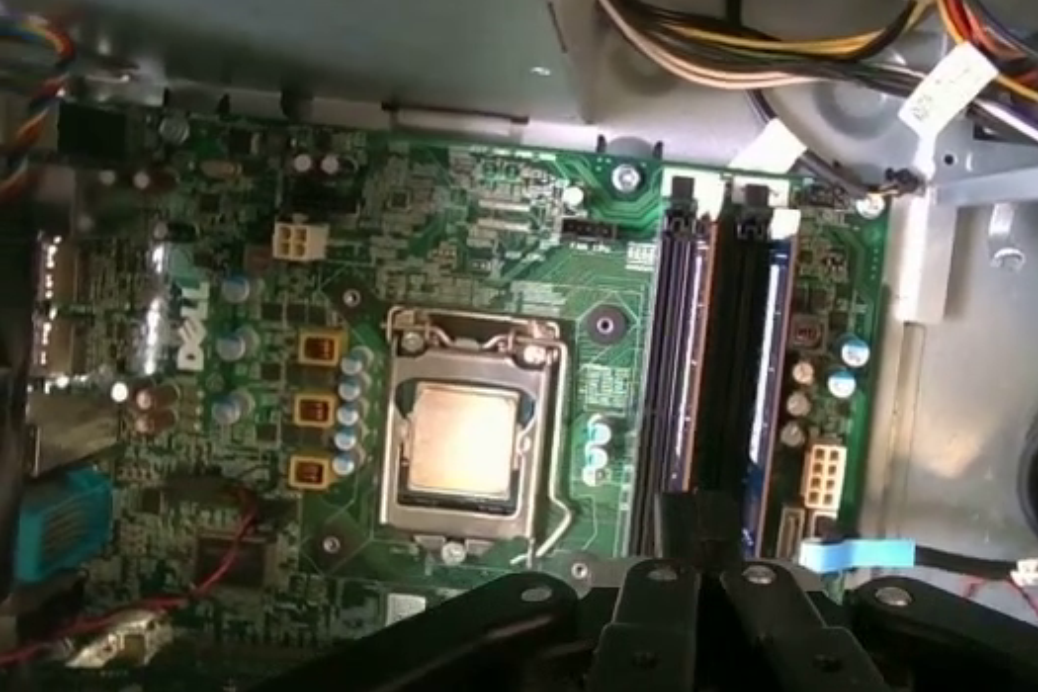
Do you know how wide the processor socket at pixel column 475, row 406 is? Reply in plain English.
About 5.1 cm, judging by the image.
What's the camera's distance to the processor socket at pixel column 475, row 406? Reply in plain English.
22.7 cm.
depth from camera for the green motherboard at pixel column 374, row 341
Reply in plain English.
Somewhere near 23.0 cm.
